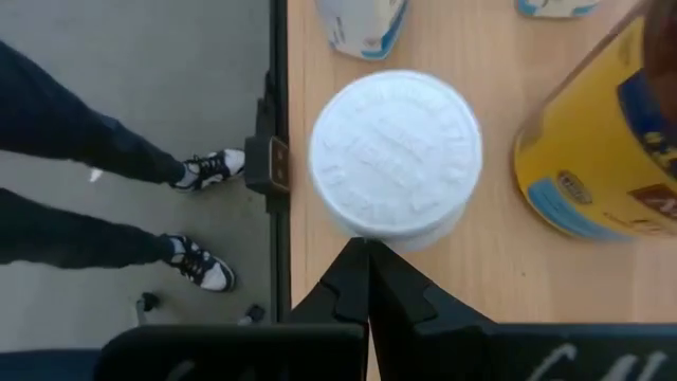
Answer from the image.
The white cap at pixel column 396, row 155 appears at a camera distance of 85 mm.
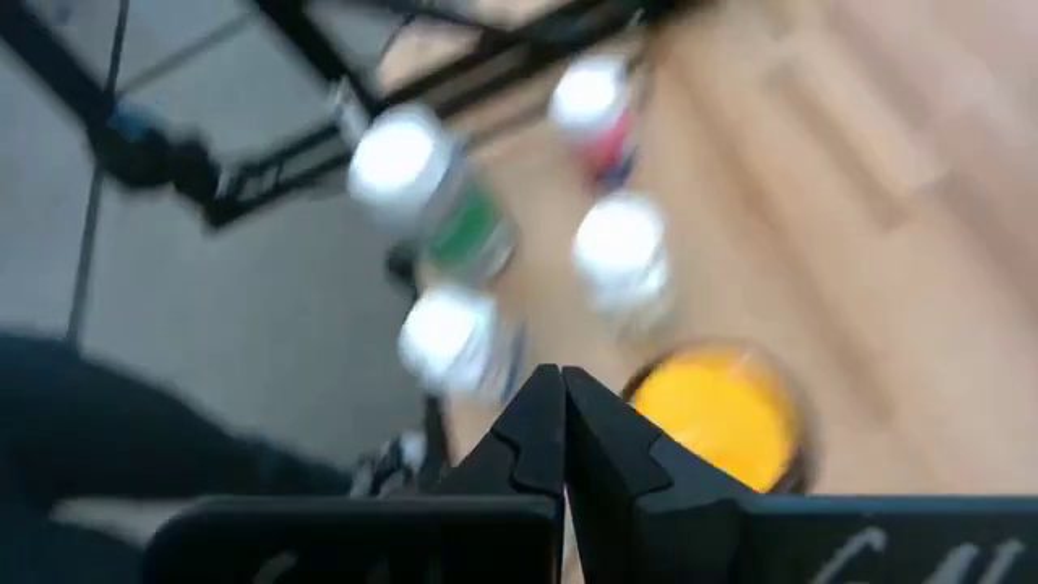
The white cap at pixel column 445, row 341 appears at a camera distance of 260 mm.
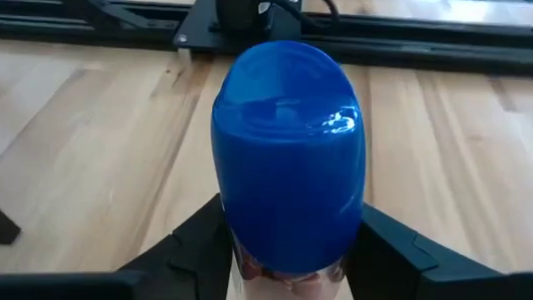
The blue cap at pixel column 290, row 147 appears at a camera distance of 66 mm.
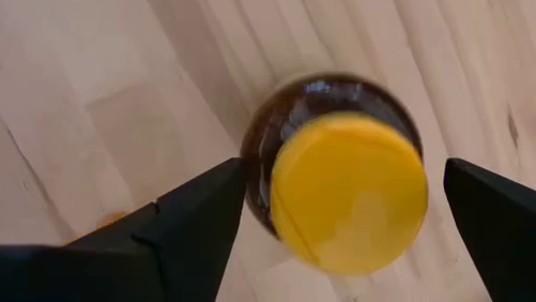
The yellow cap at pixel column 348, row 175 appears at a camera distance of 99 mm.
